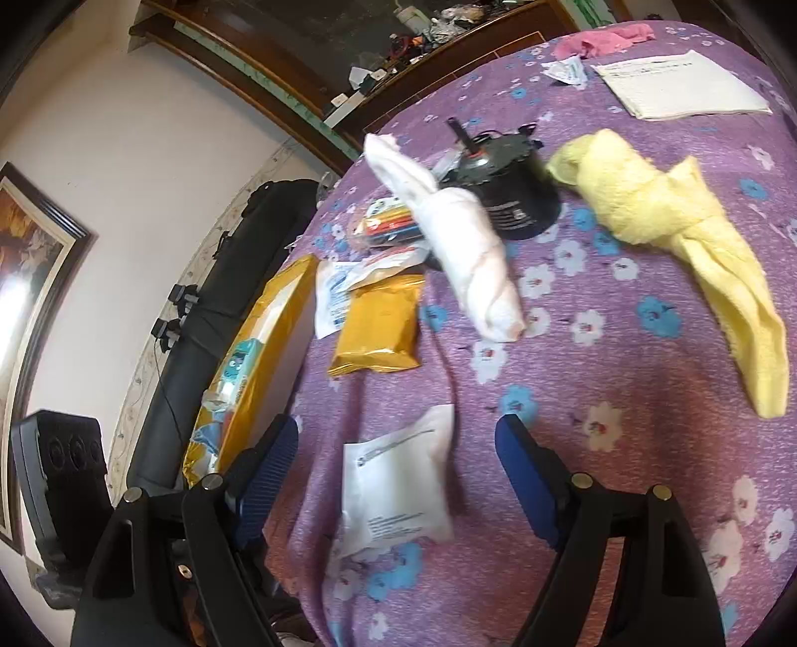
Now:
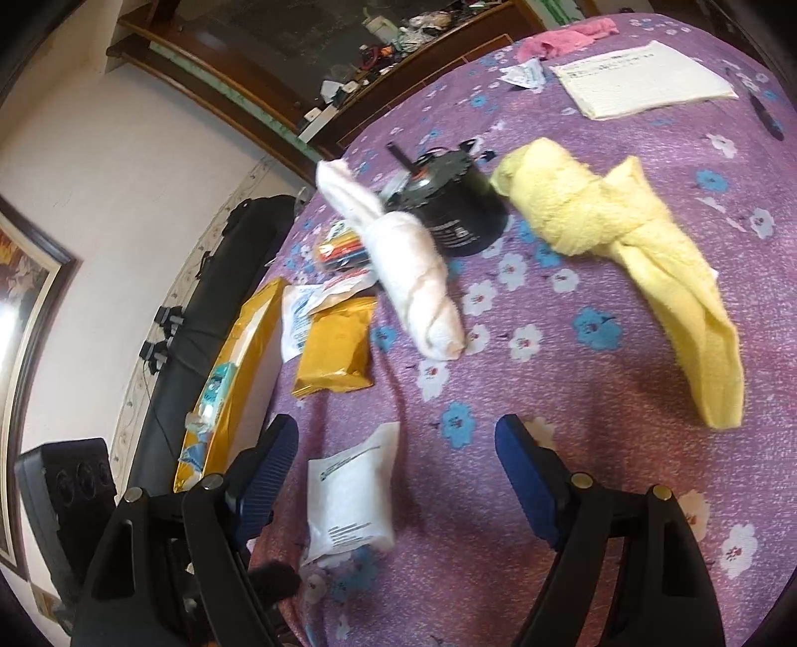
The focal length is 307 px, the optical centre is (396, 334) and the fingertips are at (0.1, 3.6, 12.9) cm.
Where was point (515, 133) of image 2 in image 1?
[563, 126]
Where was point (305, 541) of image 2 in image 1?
[336, 532]
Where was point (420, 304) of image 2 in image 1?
[481, 282]
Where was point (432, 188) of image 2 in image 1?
[493, 167]
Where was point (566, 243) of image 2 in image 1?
[632, 232]
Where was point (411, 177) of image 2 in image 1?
[465, 157]
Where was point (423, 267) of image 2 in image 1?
[485, 244]
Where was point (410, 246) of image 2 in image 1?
[472, 222]
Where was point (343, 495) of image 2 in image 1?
[387, 483]
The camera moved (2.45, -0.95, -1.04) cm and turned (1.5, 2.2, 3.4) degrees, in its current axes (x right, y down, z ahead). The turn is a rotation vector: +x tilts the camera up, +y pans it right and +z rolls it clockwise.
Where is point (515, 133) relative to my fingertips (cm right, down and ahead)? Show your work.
In image 1: (563, 126)
Lens distortion: too large to triangulate
Estimated depth ≈ 22.1 cm
Right of the camera ≈ 10.9 cm
Down from the camera ≈ -18.5 cm
Offset = (right, down, depth) - fingertips = (10.9, -18.5, 22.1) - (0.1, 3.6, 12.9) = (10.8, -22.1, 9.2) cm
Between the fingers? no
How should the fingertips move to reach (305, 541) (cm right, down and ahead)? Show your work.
In image 1: (336, 532)
Lens distortion: too large to triangulate
Estimated depth ≈ 16.4 cm
Right of the camera ≈ -6.1 cm
Down from the camera ≈ 13.8 cm
Offset = (right, down, depth) - fingertips = (-6.1, 13.8, 16.4) - (0.1, 3.6, 12.9) = (-6.2, 10.2, 3.5) cm
Between the fingers? no
